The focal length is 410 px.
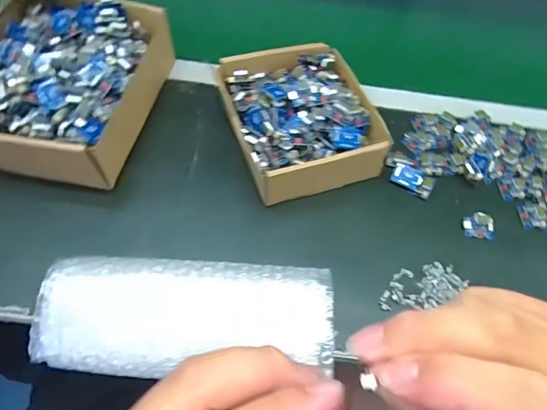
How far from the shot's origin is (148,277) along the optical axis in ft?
1.132

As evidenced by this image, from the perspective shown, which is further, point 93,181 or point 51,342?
point 93,181

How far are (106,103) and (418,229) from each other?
349 millimetres

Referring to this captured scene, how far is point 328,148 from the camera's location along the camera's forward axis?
0.431 m

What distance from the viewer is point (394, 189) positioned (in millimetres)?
451

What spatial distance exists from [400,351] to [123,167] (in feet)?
1.250

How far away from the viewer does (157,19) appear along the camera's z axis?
1.598ft

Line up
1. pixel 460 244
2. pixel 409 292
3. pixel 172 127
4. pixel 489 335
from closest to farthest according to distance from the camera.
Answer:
pixel 489 335, pixel 409 292, pixel 460 244, pixel 172 127

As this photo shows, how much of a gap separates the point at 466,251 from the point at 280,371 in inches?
13.32

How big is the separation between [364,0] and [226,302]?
0.918 meters

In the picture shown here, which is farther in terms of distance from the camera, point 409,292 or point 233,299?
point 409,292

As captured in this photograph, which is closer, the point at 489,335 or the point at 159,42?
the point at 489,335

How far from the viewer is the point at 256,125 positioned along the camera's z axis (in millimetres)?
450

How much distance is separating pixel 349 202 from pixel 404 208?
0.197ft

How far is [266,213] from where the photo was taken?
45.1 centimetres

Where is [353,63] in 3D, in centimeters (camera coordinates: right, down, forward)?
(22.5, -39.3, 114.3)

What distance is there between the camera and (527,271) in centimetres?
41.1

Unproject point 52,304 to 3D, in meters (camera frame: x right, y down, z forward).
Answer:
(-0.175, 0.079, 0.338)

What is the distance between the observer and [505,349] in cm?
12.9

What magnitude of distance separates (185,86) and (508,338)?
0.466 metres

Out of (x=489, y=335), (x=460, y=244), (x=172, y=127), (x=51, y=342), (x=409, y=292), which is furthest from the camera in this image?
(x=172, y=127)

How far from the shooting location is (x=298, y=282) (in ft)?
1.155

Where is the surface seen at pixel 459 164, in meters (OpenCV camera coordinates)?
(0.211, -0.046, 0.459)
